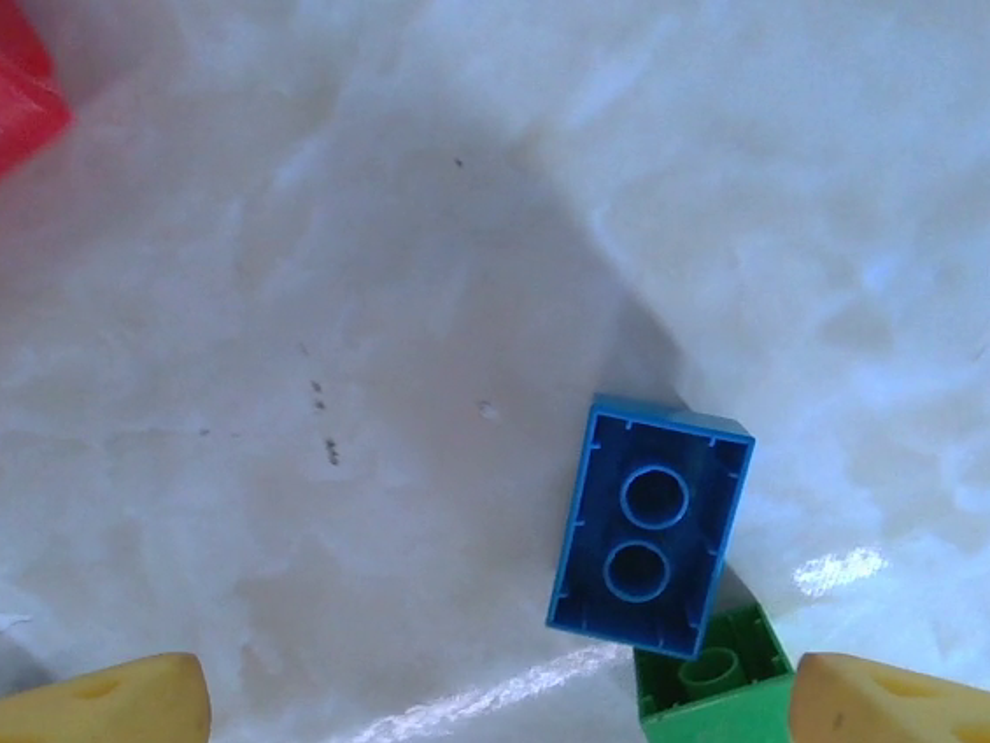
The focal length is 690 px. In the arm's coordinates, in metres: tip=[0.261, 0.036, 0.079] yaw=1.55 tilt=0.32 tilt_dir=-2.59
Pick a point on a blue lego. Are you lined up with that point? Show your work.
Blue lego: at (661, 474)
Where the gripper would land: (552, 523)
Error right in the image ~ 0.024 m
Error up in the image ~ 0.016 m
Image right, in the arm's axes = (cos(yaw), sin(yaw)) = (cos(1.55), sin(1.55)) = (0.021, 1.000)
Image up, in the arm's axes = (-sin(yaw), cos(yaw)) = (-1.000, 0.021)
Move = error right * image right + error up * image up = 0.024 * (0.021, 1.000) + 0.016 * (-1.000, 0.021) = (-0.015, 0.024) m
New position = tip + move = (0.261, 0.036) + (-0.015, 0.024) = (0.246, 0.060) m
Distance to move = sqrt((-0.015)**2 + 0.024**2) = 0.028 m
Lined up (within 0.02 m)? 0.028 >= 0.02, so no
